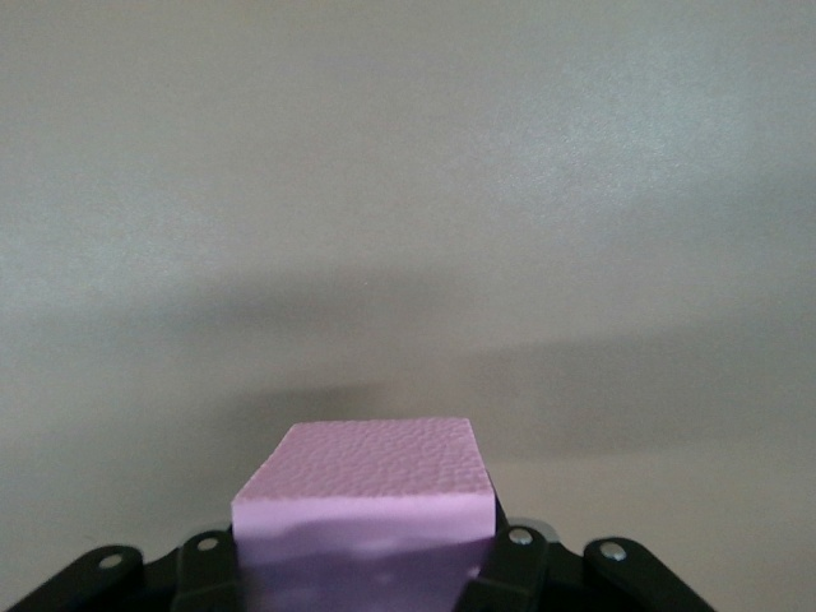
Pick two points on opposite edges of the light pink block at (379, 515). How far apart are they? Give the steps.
True size ≈ 6.1 cm
Edges: (232, 515), (494, 515)
Apparent size = 494 − 232 = 262 px
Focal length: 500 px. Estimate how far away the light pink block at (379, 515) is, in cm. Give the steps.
Distance = focal length × true size / apparent size = 500 × 6.1 / 262 = 11.6 cm
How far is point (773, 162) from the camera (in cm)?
24.4
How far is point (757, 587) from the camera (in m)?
0.28
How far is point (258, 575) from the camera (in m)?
0.11
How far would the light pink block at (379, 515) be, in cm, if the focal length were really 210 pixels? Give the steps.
Distance = focal length × true size / apparent size = 210 × 6.1 / 262 = 4.9 cm
